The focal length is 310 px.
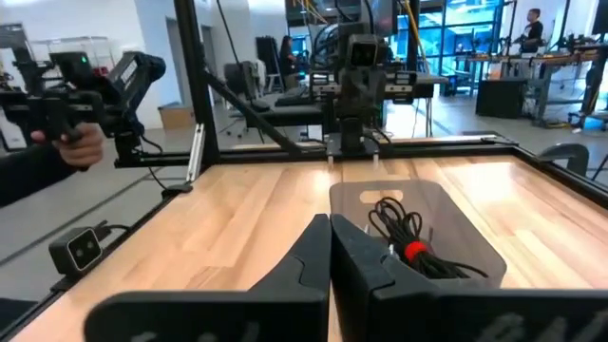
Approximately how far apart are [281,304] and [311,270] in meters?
0.03

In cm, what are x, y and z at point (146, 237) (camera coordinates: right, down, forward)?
(-23.9, 9.7, 47.2)

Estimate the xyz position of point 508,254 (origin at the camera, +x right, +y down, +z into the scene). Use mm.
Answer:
(251, 97, 372)

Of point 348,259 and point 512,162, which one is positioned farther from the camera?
point 512,162

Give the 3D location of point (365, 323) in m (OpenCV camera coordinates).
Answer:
(0.014, 0.033, 0.067)

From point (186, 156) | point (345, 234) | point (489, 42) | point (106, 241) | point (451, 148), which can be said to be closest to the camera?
point (345, 234)

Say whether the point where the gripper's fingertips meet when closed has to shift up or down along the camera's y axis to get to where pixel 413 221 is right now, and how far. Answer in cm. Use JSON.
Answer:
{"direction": "down", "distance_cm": 3.8}

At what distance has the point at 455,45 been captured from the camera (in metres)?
4.50

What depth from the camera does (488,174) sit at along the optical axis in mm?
609

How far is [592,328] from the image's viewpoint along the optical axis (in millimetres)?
37

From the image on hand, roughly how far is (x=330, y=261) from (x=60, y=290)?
1.404 ft

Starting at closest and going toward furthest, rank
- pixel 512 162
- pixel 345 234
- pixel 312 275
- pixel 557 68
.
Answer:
1. pixel 312 275
2. pixel 345 234
3. pixel 512 162
4. pixel 557 68

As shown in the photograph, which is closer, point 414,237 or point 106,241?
point 414,237

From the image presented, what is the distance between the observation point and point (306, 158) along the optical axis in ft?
2.49

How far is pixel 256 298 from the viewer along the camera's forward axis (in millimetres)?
35

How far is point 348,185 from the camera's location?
1.330ft

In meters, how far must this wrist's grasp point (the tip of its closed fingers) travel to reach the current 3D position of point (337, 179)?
0.53

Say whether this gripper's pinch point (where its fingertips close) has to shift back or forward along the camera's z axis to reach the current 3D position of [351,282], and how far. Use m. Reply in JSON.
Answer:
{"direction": "back", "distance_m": 0.032}

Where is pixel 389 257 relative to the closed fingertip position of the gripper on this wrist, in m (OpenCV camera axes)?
(0.010, 0.001, -0.037)

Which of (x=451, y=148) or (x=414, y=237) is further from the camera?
(x=451, y=148)

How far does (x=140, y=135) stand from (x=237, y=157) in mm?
286

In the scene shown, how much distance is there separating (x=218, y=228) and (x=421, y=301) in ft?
1.53

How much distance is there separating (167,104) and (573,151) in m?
5.10

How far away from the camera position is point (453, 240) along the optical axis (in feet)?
1.08

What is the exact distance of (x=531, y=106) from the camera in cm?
419.7

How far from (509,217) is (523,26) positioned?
510.4cm

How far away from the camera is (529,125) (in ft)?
12.61
